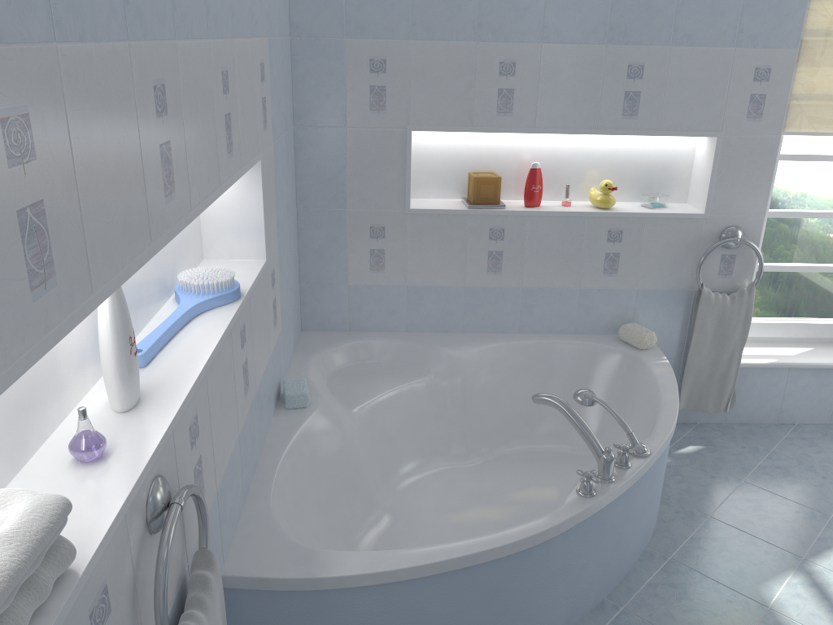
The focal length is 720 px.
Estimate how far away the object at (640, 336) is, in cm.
313.5
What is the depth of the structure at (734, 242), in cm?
310.7
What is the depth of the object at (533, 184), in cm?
306.7
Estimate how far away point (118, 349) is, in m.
1.327
